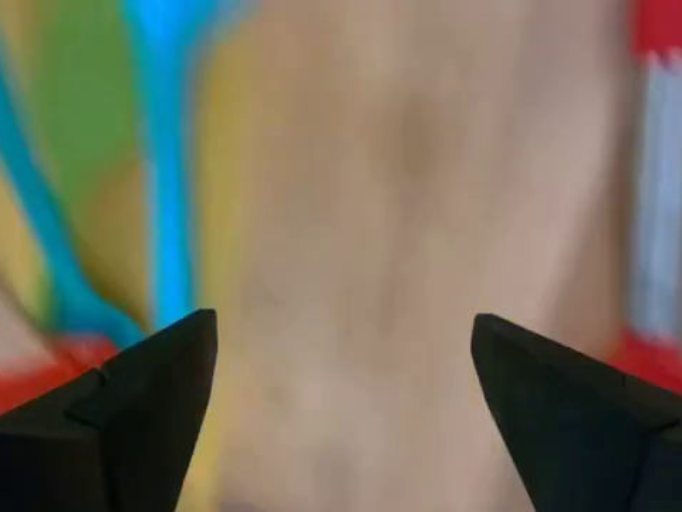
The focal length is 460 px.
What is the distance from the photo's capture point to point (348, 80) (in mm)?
157

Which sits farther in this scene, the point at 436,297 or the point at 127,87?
the point at 436,297

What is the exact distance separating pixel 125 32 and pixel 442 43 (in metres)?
0.104

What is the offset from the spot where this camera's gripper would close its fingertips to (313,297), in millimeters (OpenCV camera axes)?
(-15, -3, 79)

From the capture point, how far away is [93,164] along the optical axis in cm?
16.1

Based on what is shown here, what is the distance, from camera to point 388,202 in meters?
0.175

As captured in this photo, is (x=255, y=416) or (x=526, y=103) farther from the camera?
(x=255, y=416)

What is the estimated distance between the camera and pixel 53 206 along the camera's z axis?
15.8cm

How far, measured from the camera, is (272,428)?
21.5 cm

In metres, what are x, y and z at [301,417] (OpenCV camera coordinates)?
(-0.018, 0.075, 0.213)

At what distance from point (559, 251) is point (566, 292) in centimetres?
1.9

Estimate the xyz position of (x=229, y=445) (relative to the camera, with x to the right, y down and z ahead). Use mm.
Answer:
(-54, 92, 218)

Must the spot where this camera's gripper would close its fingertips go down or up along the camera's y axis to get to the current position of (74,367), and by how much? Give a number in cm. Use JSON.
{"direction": "down", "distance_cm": 2.1}

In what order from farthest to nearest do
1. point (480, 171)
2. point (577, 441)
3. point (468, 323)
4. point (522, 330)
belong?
point (468, 323) → point (480, 171) → point (522, 330) → point (577, 441)

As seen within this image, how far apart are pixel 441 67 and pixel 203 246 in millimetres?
108

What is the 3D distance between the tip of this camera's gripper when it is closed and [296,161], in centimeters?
8.1

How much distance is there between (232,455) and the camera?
8.67 inches

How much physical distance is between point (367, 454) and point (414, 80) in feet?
0.555

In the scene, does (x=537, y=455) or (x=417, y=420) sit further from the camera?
(x=417, y=420)

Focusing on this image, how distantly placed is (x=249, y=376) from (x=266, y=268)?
0.176 ft

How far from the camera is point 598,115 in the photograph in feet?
0.545

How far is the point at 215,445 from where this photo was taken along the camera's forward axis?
21.8 cm

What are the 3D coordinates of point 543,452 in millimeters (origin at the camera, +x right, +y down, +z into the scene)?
(35, 35, 82)

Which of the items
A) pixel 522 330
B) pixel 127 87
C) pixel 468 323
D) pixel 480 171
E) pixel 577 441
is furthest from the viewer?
pixel 468 323

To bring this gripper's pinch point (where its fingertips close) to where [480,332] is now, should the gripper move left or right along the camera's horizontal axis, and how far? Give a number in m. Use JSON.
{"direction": "right", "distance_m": 0.028}

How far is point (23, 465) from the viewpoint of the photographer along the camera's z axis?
39 millimetres
